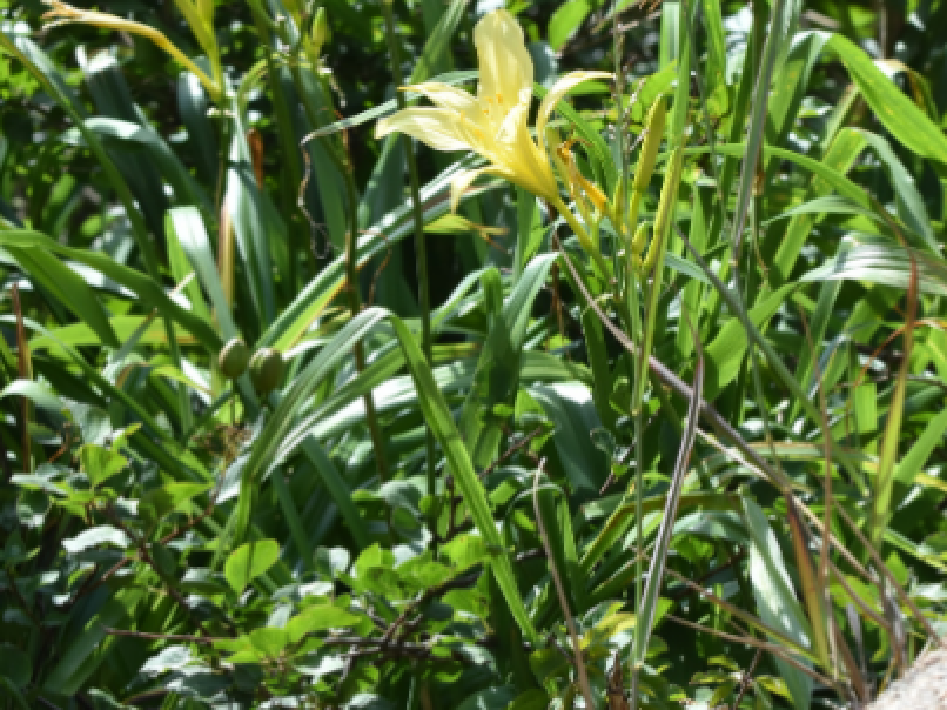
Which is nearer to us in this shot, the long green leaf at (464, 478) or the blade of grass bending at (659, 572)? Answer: blade of grass bending
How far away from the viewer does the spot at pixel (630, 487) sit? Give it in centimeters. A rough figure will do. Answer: 101
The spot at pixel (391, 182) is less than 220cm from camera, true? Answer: yep
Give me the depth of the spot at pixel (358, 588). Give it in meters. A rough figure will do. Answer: 0.96
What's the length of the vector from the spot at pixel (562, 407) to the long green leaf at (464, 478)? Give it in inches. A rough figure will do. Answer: 5
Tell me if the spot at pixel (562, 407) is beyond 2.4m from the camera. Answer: nope
